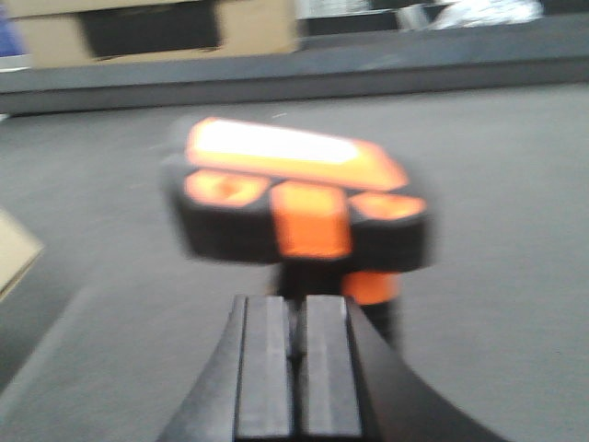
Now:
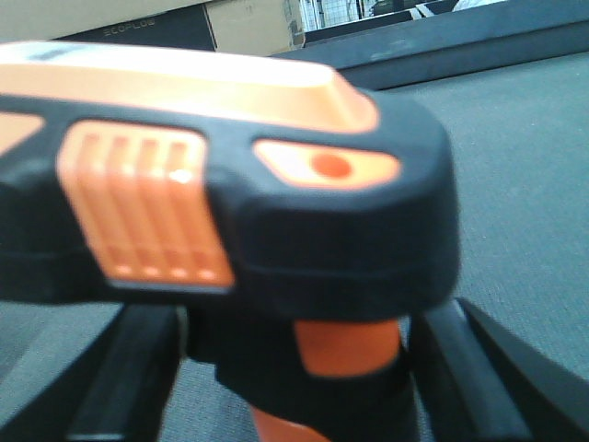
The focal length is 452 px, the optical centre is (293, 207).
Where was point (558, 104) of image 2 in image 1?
[511, 132]
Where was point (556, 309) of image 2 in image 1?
[470, 296]
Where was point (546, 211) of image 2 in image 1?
[480, 222]
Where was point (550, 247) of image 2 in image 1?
[477, 250]
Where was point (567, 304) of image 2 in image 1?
[478, 293]
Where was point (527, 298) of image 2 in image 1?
[452, 286]
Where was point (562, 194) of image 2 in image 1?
[495, 211]
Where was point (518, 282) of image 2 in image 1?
[448, 274]
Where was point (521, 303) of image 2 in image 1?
[446, 289]
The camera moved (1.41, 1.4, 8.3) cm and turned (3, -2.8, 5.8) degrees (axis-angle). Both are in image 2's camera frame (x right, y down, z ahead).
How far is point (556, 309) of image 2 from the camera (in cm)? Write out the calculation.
Same point in image 1: (470, 296)
Lens distortion: small
Without the rotation = (470, 296) rotated by (-3, 2.8, -5.8) degrees = (508, 303)
Disparity in x = 508 - 556 = -48 px
Pixels from centre = 508 - 293 = 215 px
Depth = (focal length * move right - pixels from centre * move ahead) / disparity = (452 * 1.41 - 215 * 8.3) / (-48) = (637.32 - 1784.5) / (-48) = -1147.18 / (-48) = 23.9 cm
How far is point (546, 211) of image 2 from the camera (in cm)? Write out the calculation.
Same point in image 1: (480, 222)
Lens distortion: small
Without the rotation = (480, 222) rotated by (-3, 2.8, -5.8) degrees = (509, 226)
Disparity in x = 509 - 546 = -37 px
Pixels from centre = 509 - 293 = 216 px
Depth = (focal length * move right - pixels from centre * move ahead) / disparity = (452 * 1.41 - 216 * 8.3) / (-37) = (637.32 - 1792.8) / (-37) = -1155.48 / (-37) = 31.2 cm
